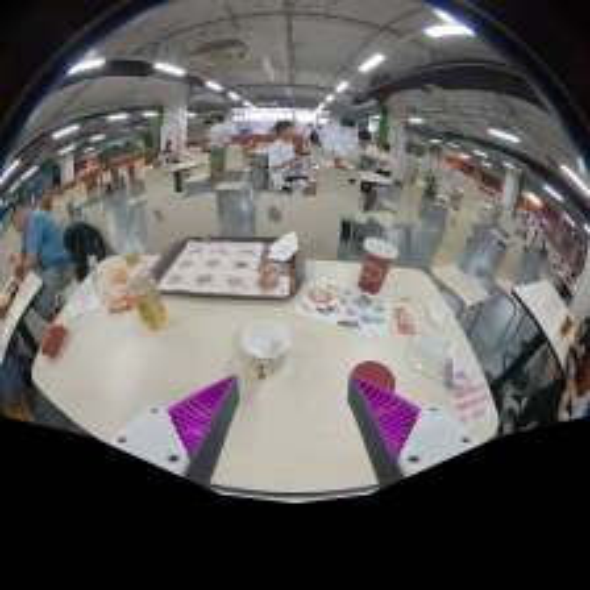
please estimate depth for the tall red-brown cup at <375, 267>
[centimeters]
52.3 cm
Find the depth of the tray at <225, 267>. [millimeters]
610 mm
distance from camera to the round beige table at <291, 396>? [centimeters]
35.4 cm
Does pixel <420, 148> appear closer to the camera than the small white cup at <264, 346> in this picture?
no
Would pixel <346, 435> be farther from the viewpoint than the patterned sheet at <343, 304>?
no
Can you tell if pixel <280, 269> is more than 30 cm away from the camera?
yes
